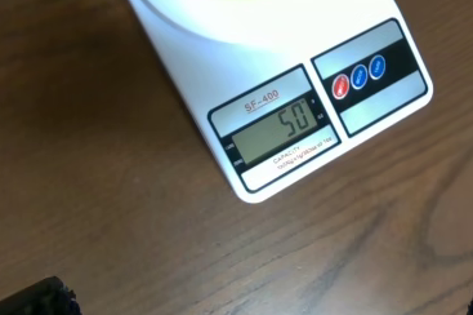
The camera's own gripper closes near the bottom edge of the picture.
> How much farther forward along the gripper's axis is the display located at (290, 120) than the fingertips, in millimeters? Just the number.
169
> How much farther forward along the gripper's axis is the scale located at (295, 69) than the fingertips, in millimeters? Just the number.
183
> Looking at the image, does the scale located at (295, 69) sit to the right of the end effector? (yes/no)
Yes
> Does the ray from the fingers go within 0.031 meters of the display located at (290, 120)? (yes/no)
Yes
